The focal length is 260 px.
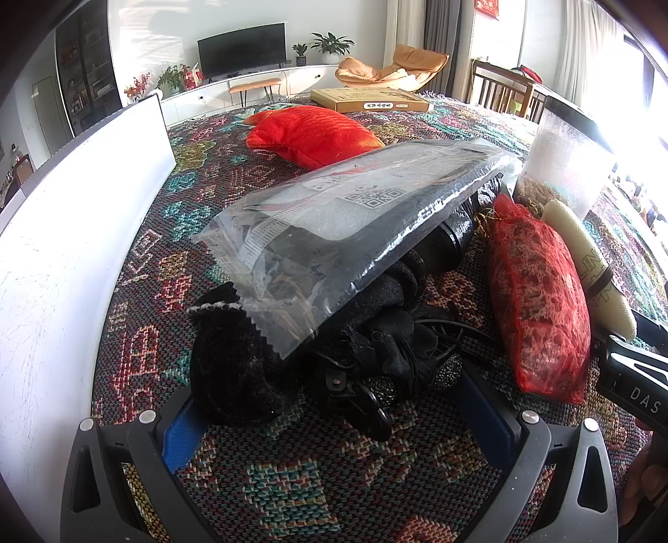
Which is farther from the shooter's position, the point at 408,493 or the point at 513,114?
the point at 513,114

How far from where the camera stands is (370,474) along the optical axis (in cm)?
8.5

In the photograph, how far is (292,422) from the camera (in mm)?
98

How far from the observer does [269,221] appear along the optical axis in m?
0.096

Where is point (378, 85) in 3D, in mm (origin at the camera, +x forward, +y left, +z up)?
(1377, -283, 1405)

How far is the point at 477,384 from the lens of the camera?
0.286 ft

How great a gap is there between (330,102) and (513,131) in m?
0.406

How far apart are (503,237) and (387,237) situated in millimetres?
81

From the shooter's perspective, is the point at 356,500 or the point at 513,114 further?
the point at 513,114

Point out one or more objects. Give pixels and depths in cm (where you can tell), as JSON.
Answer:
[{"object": "patterned tablecloth", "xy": [292, 480], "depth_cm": 8.2}, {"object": "flat cardboard box", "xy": [371, 100], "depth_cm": 33.2}, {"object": "white board", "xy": [62, 233]}, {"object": "clear plastic packet", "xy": [346, 225]}, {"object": "red cushion", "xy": [309, 133], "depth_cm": 18.3}, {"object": "red mesh bag", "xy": [538, 304]}]

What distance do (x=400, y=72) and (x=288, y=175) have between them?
5.971 ft

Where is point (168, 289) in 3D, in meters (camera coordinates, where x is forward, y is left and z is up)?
(0.138, 0.107, -0.002)

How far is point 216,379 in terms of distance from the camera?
0.071m

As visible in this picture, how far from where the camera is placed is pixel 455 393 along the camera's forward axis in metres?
0.100

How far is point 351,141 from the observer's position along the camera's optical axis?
178 mm

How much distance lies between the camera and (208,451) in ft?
0.282

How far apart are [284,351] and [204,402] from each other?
0.130 feet

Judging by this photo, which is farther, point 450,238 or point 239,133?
point 239,133
